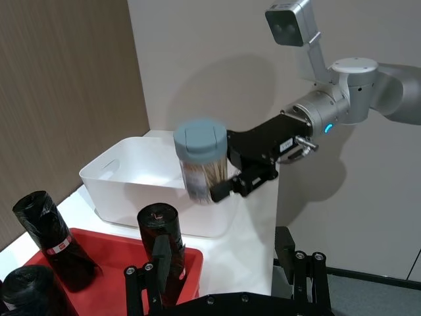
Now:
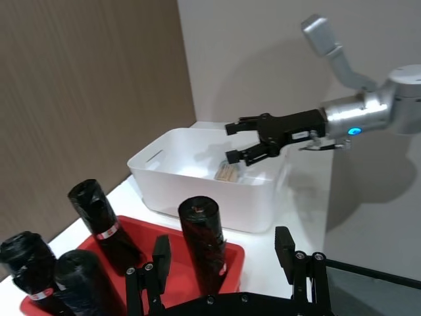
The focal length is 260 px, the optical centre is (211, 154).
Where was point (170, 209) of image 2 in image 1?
[126, 218]
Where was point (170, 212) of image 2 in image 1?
[125, 222]
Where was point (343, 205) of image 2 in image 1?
[291, 207]
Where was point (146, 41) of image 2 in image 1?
[97, 47]
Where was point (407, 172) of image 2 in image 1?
[343, 175]
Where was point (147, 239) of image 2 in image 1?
[103, 251]
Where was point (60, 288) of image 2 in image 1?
[8, 308]
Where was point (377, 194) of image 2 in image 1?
[319, 195]
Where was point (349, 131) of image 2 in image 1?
moved
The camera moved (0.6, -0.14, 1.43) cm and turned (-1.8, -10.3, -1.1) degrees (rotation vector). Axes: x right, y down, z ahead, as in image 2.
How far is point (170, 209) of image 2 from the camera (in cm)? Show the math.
In image 1: (126, 218)
Lens distortion: small
With the camera's turn undone = (126, 218) rotated by (1.8, 10.3, 1.1) degrees = (175, 206)
Disparity in x = 175 - 170 = 5 px, too small to triangulate
Depth by eye ~ 52.0 cm
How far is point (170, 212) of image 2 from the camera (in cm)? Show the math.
In image 1: (125, 222)
Lens distortion: small
With the camera's turn undone = (125, 222) rotated by (1.8, 10.3, 1.1) degrees = (174, 210)
Disparity in x = 174 - 170 = 4 px, too small to triangulate
Depth by eye ~ 53.1 cm
